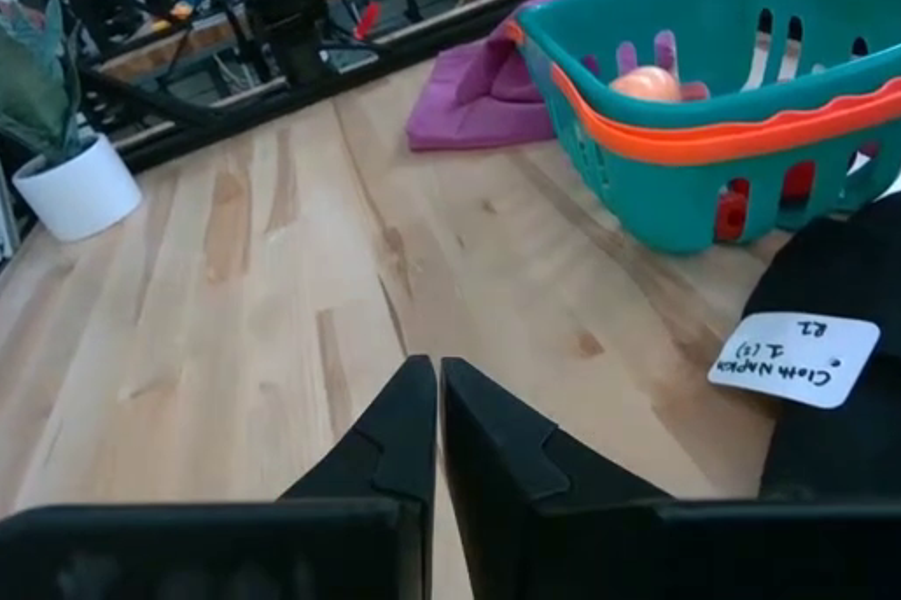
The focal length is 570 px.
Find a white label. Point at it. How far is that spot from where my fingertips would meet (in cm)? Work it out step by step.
Where the fingertips would meet: pixel (451, 380), depth ≈ 10.9 cm
White label: pixel (793, 359), depth ≈ 20.2 cm
Forward = object depth - fingertip depth = 20.2 - 10.9 = 9.3 cm
Right of the fingertips ≈ 13.1 cm
Down from the fingertips ≈ 0.9 cm
Distance = √(forward² + right² + down²) = √(9.3² + 13.1² + 0.9²) = 16.1 cm
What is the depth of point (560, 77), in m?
0.268
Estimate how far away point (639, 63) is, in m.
0.407
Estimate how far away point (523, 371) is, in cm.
26.4
